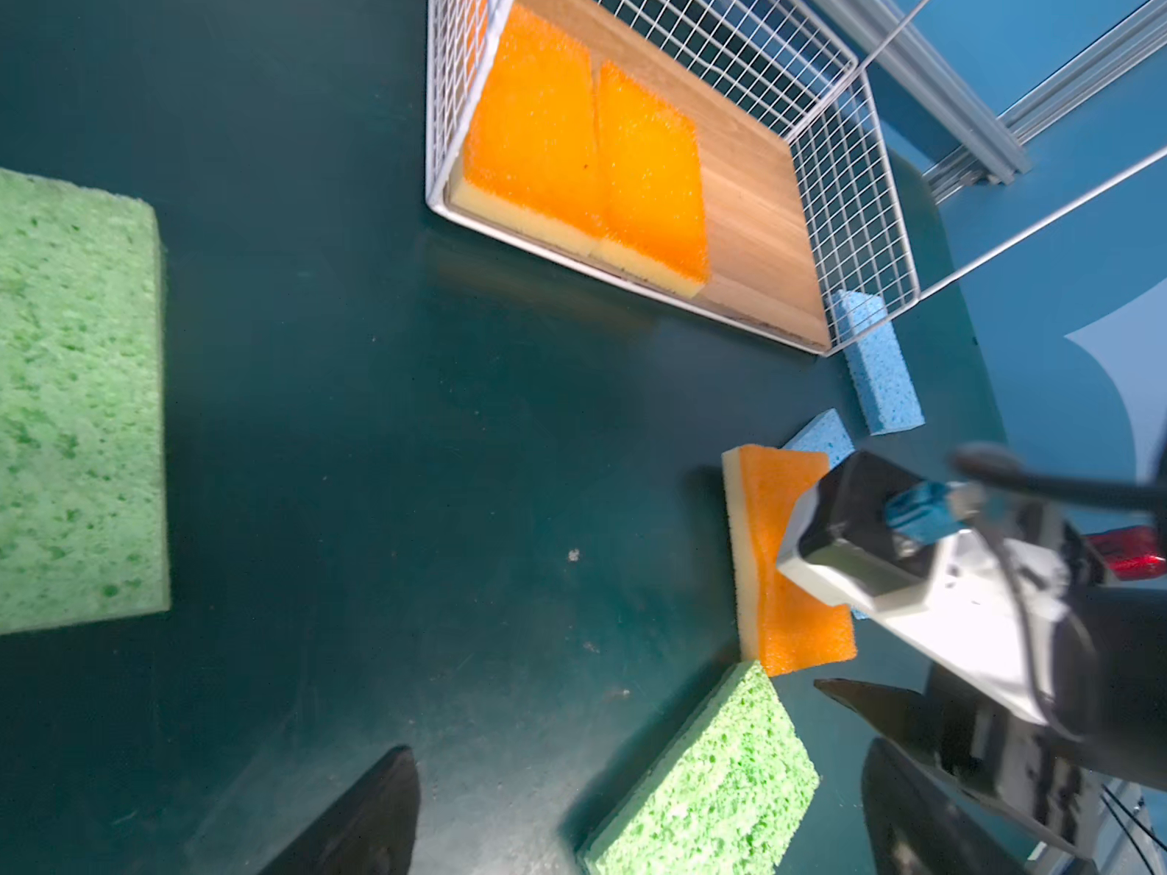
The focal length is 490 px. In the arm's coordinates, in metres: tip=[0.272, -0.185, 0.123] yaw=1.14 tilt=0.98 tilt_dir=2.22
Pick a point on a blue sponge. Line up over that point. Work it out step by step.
Blue sponge: at (888, 398)
Spot straight below the gripper: (459, 723)
Error right in the picture ~ 0.317 m
Error up in the picture ~ 0.212 m
Picture right, in the arm's axes = (cos(yaw), sin(yaw)) = (cos(1.14), sin(1.14)) = (0.418, 0.909)
Picture up, in the arm's axes = (-sin(yaw), cos(yaw)) = (-0.909, 0.418)
Move = error right * picture right + error up * picture up = 0.317 * (0.418, 0.909) + 0.212 * (-0.909, 0.418) = (-0.060, 0.377) m
Target = tip + move = (0.272, -0.185) + (-0.060, 0.377) = (0.212, 0.192) m
Length of the move = sqrt((-0.060)**2 + 0.377**2) = 0.382 m
Lined up before the move (within 0.02 m)? 0.382 >= 0.02, so no
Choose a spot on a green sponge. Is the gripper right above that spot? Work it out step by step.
Green sponge: at (54, 453)
Spot straight below the gripper: (459, 723)
Error right in the picture ~ -0.115 m
Error up in the picture ~ 0.065 m
Picture right, in the arm's axes = (cos(yaw), sin(yaw)) = (cos(1.14), sin(1.14)) = (0.418, 0.909)
Picture up, in the arm's axes = (-sin(yaw), cos(yaw)) = (-0.909, 0.418)
Move = error right * picture right + error up * picture up = -0.115 * (0.418, 0.909) + 0.065 * (-0.909, 0.418) = (-0.107, -0.077) m
Target = tip + move = (0.272, -0.185) + (-0.107, -0.077) = (0.165, -0.262) m
Length of the move = sqrt((-0.107)**2 + (-0.077)**2) = 0.132 m
Lined up (within 0.02 m)? 0.132 >= 0.02, so no
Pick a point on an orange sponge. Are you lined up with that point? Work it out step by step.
Orange sponge: at (525, 180)
Spot straight below the gripper: (459, 723)
Error right in the picture ~ -0.007 m (measured parallel to the ground, though from here the point appears right of the landing spot)
Error up in the picture ~ 0.205 m
Picture right, in the arm's axes = (cos(yaw), sin(yaw)) = (cos(1.14), sin(1.14)) = (0.418, 0.909)
Picture up, in the arm's axes = (-sin(yaw), cos(yaw)) = (-0.909, 0.418)
Move = error right * picture right + error up * picture up = -0.007 * (0.418, 0.909) + 0.205 * (-0.909, 0.418) = (-0.189, 0.079) m
Target = tip + move = (0.272, -0.185) + (-0.189, 0.079) = (0.083, -0.106) m
Length of the move = sqrt((-0.189)**2 + 0.079**2) = 0.205 m
Lined up (within 0.02 m)? 0.205 >= 0.02, so no
